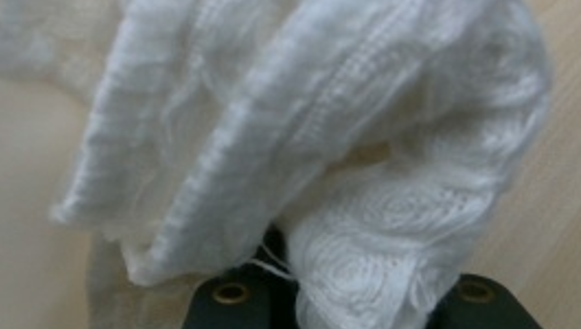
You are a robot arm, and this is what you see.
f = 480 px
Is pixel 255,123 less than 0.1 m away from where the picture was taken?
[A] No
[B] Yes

B

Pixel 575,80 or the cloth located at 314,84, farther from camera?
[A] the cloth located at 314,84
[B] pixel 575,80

B

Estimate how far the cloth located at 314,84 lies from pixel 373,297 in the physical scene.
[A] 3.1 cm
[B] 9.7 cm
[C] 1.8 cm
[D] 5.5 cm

A

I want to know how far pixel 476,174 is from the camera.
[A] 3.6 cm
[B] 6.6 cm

B

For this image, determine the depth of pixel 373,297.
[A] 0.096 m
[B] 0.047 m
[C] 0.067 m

C

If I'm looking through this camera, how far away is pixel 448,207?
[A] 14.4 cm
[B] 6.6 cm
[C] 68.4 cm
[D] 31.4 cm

B

